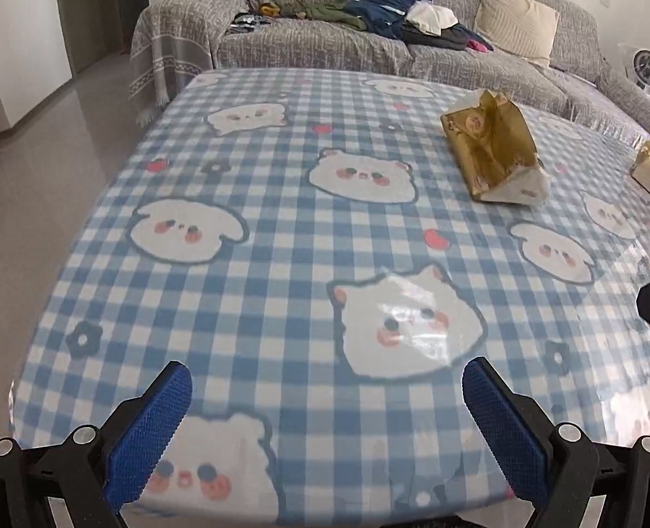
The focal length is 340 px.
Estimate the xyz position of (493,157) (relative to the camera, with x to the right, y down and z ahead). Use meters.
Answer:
(0.189, -0.121, 0.334)

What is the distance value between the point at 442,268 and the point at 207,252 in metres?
0.18

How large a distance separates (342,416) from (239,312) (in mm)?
91

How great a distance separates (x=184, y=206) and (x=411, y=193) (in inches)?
8.03

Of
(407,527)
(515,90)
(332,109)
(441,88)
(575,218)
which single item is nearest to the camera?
(407,527)

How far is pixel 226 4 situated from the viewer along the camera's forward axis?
0.92 metres

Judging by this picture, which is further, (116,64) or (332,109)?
(116,64)

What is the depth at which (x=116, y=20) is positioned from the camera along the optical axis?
217.7 centimetres

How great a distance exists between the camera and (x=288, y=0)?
1.16 meters

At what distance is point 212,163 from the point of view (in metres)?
0.32

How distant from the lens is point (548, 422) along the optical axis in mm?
66

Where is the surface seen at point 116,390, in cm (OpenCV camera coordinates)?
(-12.8, 7.6, 16.7)

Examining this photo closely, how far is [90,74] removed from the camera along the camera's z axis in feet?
6.88

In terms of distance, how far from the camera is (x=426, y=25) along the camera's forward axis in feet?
3.22

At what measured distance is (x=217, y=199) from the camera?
0.28 meters

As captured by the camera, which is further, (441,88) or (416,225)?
(441,88)

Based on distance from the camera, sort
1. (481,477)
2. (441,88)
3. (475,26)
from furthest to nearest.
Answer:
(475,26)
(441,88)
(481,477)

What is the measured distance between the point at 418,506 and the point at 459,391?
0.07 meters

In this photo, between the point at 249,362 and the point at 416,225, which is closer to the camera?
the point at 249,362

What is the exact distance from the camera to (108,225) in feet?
0.83

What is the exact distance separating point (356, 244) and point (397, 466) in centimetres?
16.0

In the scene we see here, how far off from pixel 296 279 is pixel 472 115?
305 millimetres

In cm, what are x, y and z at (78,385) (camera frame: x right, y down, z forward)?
(-15.9, 7.7, 16.4)
